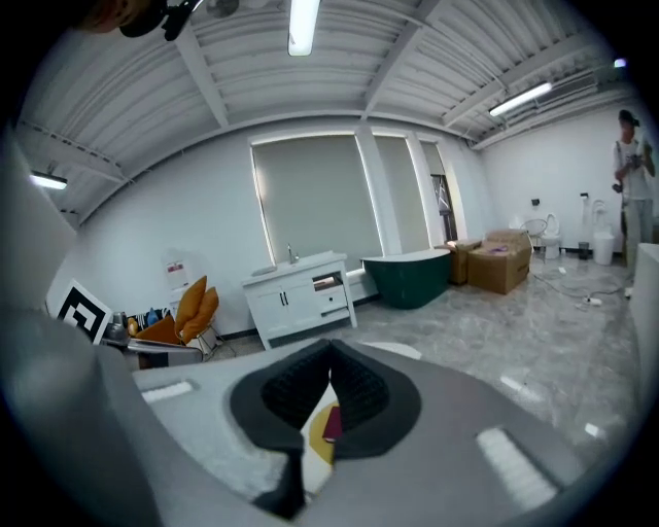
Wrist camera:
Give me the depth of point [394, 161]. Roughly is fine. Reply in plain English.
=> The distance from the camera to point [394, 161] is 2.0 metres.
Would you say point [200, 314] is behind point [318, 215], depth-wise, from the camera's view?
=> No.
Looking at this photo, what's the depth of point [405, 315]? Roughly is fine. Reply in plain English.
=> From the lens, point [405, 315] is about 1.5 metres away.
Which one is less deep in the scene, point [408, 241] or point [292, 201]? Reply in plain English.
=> Measured from the camera, the closer of point [408, 241] and point [292, 201] is point [292, 201].
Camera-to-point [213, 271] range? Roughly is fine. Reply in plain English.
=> Judging by eye, point [213, 271] is 1.6 metres from the camera.
